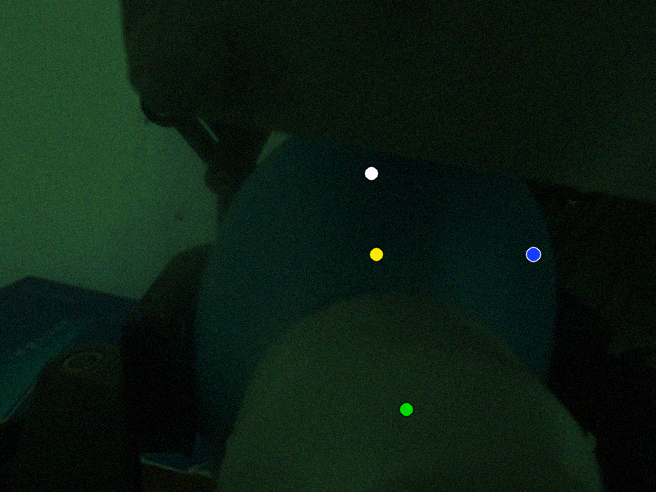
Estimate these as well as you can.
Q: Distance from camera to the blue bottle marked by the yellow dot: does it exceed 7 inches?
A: No
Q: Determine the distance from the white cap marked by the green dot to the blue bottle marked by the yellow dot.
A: Approximately 1.1 inches
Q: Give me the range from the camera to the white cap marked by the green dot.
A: Approximately 1.8 inches
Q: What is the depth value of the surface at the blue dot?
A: Approximately 3.1 inches
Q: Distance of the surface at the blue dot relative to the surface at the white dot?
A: Approximately 1.3 inches
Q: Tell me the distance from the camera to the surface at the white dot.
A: Approximately 2.8 inches
